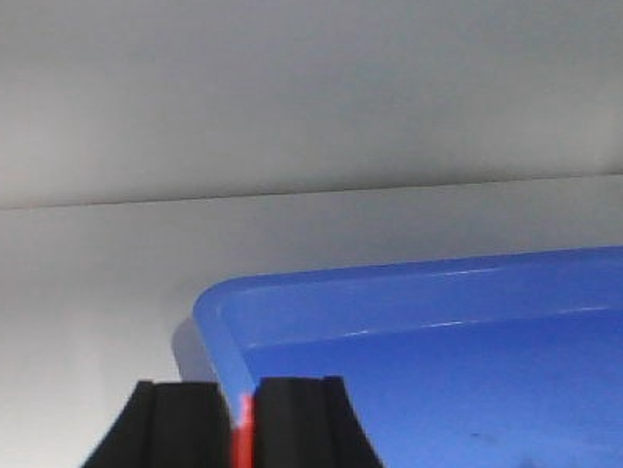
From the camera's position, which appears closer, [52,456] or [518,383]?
[52,456]

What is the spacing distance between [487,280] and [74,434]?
0.759 ft

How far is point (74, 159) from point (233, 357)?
0.860ft

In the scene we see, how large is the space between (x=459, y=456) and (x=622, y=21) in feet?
1.429

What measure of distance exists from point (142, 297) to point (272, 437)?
0.340m

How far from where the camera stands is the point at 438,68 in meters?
0.594

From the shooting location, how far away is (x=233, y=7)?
523 mm

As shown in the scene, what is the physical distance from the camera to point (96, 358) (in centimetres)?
37.0

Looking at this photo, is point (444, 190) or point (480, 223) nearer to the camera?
point (480, 223)

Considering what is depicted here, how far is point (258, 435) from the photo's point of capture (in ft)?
0.318

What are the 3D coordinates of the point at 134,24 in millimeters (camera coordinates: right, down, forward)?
(-118, -139, 505)

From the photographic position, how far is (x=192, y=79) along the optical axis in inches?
21.02

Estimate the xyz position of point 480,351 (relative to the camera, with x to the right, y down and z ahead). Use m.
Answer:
(0.085, 0.060, 0.403)

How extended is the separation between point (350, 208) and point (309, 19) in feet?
0.449

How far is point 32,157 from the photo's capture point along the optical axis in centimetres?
51.7

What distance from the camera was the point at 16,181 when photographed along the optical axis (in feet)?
1.706

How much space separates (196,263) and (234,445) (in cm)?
38.0

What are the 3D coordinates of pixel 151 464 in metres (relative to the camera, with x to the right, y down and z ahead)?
(-0.019, 0.028, 0.092)

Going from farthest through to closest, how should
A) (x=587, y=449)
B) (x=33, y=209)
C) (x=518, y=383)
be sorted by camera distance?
(x=33, y=209), (x=518, y=383), (x=587, y=449)

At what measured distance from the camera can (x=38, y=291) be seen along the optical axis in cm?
42.3

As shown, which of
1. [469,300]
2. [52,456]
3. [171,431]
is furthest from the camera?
[469,300]

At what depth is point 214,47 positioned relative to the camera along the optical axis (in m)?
0.530

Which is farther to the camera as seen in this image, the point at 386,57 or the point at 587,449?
the point at 386,57
